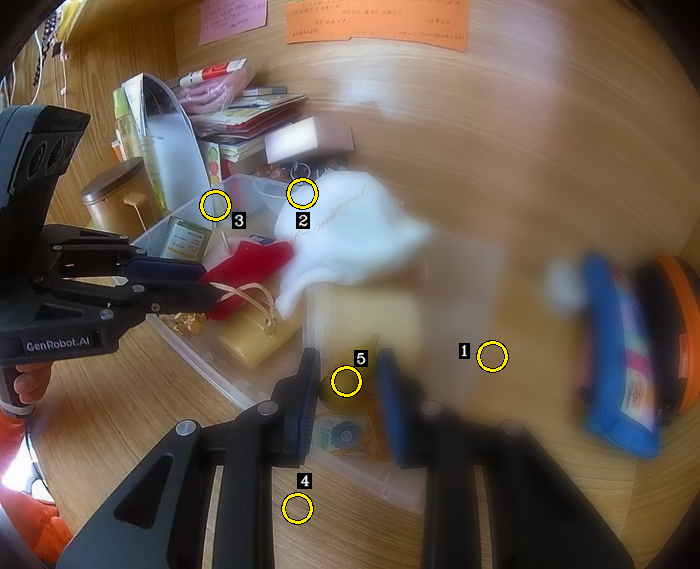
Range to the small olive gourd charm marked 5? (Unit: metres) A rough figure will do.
~0.11 m.
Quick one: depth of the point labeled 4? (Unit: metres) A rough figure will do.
~0.12 m.
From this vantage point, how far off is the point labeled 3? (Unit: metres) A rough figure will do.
~0.24 m.
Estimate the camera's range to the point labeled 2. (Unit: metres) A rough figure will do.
~0.16 m.
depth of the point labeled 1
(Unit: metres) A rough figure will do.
~0.19 m.
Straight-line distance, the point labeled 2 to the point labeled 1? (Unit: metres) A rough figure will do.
~0.18 m.
